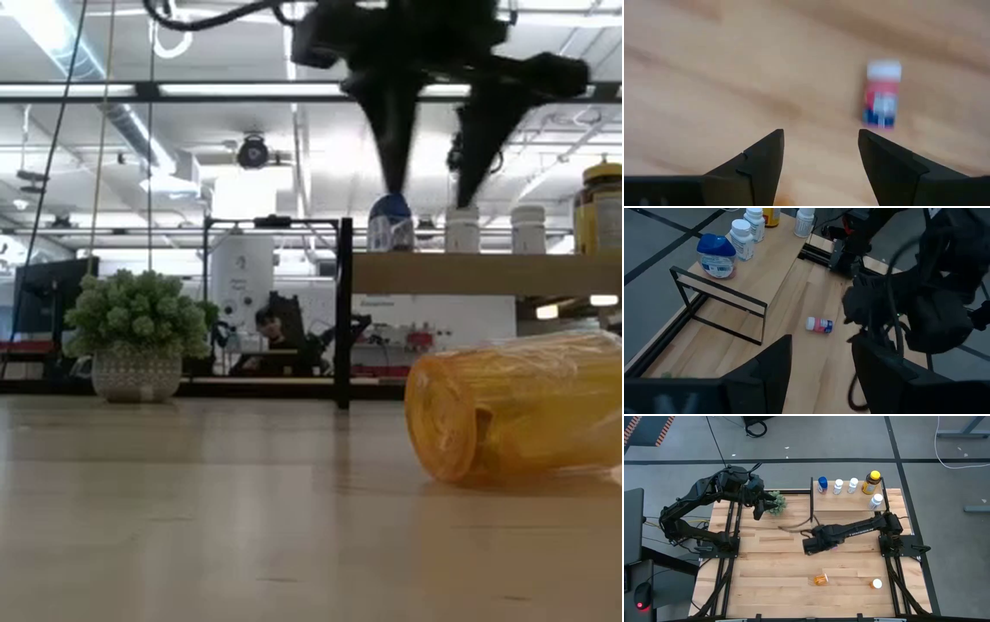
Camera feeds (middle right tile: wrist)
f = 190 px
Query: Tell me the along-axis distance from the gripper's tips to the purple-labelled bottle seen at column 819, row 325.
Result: 409 mm.
